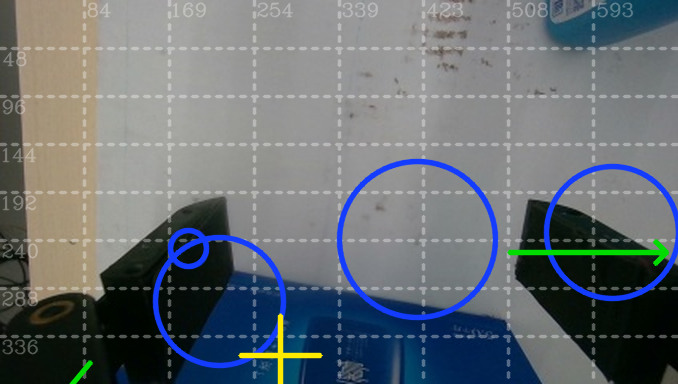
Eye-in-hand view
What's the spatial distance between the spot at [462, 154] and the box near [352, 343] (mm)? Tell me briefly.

About 158 mm.

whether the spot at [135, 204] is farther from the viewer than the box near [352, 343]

yes

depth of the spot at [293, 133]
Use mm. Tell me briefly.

Around 274 mm.

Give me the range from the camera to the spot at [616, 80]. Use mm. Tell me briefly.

It's 243 mm away.

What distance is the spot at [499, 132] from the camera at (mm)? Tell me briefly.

Roughly 258 mm.

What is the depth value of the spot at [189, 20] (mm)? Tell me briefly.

Roughly 263 mm from the viewpoint.

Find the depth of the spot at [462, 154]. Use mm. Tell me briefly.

Looks like 264 mm.

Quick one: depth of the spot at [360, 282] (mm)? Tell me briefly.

Close to 296 mm.

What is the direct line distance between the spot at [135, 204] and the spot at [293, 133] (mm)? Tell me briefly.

Roughly 156 mm.

